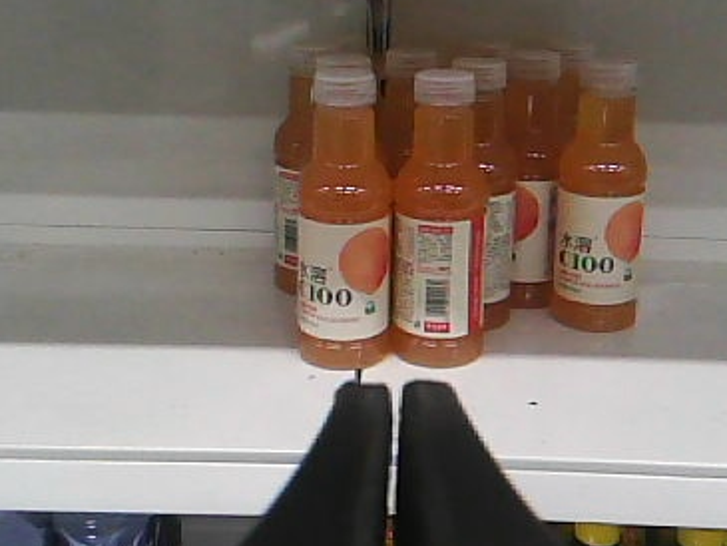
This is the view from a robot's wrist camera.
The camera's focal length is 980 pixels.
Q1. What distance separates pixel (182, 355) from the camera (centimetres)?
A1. 68.5 centimetres

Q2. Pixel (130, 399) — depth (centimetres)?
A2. 62.9 centimetres

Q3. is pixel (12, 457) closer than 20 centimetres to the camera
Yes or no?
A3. no

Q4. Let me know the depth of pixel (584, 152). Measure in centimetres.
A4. 69.0 centimetres

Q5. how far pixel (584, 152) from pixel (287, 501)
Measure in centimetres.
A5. 63.0 centimetres

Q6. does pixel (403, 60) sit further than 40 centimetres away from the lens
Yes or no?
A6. yes

